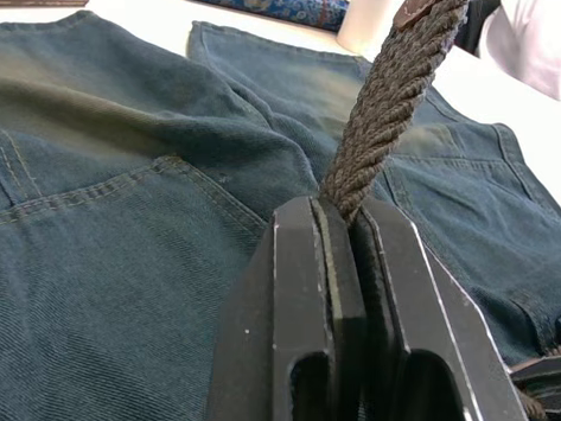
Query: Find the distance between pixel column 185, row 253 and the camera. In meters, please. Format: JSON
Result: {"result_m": 0.230}
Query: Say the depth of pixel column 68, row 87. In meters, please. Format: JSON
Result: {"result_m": 0.310}
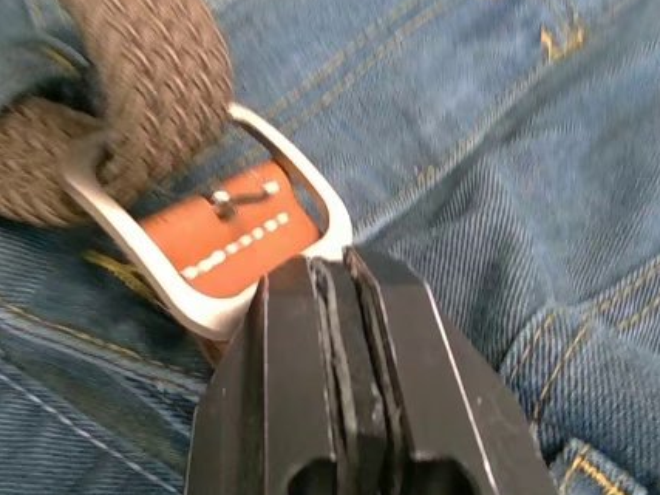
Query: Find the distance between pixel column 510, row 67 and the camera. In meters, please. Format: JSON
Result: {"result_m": 0.179}
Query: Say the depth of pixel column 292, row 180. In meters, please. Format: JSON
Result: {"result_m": 0.118}
